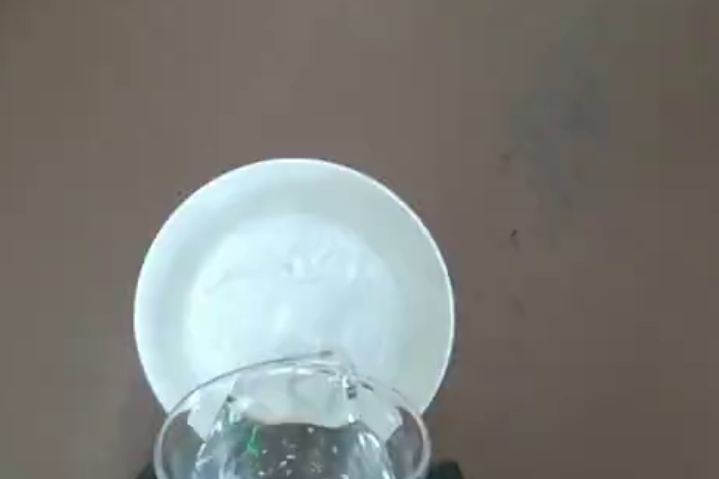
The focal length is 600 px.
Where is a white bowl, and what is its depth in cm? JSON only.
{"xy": [285, 258], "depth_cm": 26.6}
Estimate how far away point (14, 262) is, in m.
0.258
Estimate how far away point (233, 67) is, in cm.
28.6
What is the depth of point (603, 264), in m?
0.293
